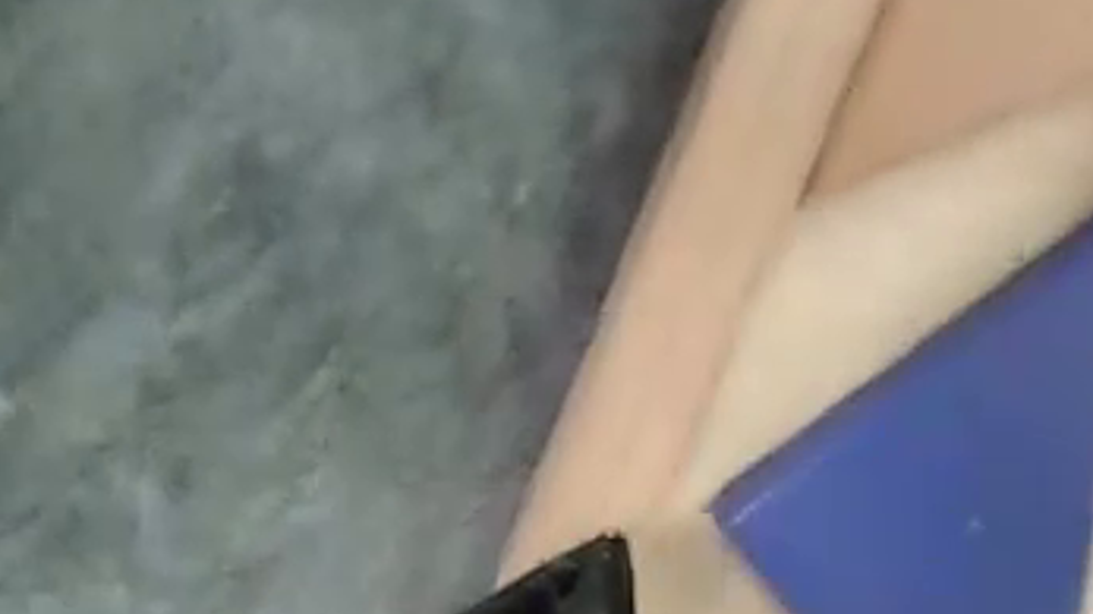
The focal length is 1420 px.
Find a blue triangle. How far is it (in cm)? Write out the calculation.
Pixel: (921, 527)
Edges: (741, 477), (1090, 543)
Apparent size = sqrt((1090 - 741)^2 + (543 - 477)^2) = 355 px
Actual size: about 3.2 cm
Depth = focal length * actual size / apparent size = 1420 * 3.2 / 355 = 12.8 cm
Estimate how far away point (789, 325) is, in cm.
12.7
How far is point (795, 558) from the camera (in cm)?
12.6
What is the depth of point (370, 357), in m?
0.124
